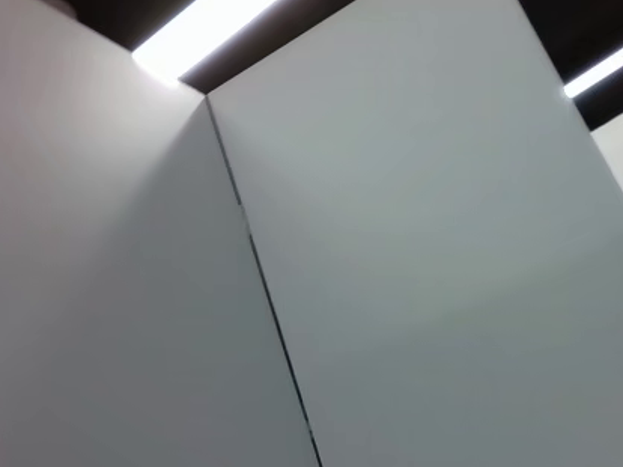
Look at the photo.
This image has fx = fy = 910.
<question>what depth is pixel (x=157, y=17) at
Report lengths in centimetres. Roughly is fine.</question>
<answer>378 cm</answer>
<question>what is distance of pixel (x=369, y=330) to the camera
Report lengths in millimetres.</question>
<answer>973 mm</answer>
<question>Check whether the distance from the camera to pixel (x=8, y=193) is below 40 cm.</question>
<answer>Nope</answer>
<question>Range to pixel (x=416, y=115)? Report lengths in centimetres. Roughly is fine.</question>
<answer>105 cm</answer>
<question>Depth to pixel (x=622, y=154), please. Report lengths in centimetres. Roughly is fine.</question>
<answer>309 cm</answer>
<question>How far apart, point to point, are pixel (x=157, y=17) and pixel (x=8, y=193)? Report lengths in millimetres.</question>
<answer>3127 mm</answer>
